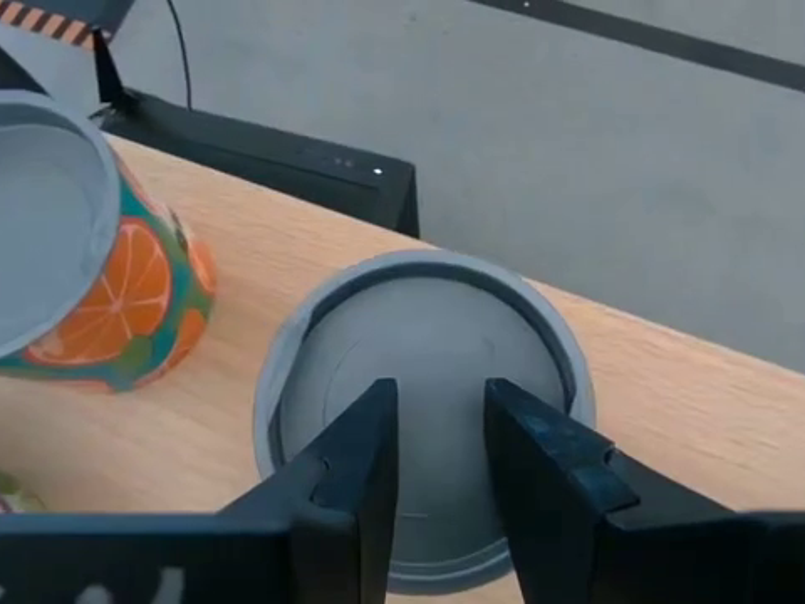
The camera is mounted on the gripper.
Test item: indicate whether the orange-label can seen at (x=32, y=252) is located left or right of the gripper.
Left.

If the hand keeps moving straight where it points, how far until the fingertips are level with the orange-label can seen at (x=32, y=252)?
1.9 centimetres.

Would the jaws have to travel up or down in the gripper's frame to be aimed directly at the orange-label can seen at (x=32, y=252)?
Up.

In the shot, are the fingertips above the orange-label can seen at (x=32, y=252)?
No.

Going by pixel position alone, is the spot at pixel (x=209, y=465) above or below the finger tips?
Below.

